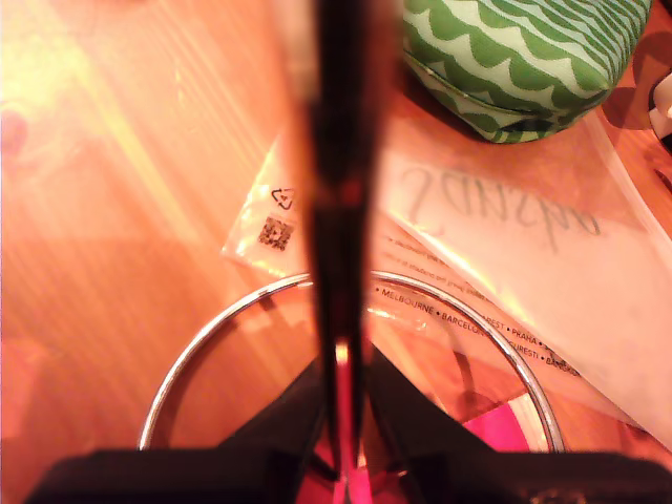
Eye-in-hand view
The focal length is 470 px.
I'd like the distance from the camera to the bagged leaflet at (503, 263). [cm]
22.1

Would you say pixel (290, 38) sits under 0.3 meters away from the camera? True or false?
true

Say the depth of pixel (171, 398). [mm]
167

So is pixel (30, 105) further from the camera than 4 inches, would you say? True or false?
true

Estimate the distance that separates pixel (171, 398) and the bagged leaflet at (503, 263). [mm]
152

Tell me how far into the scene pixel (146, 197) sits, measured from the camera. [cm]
18.5

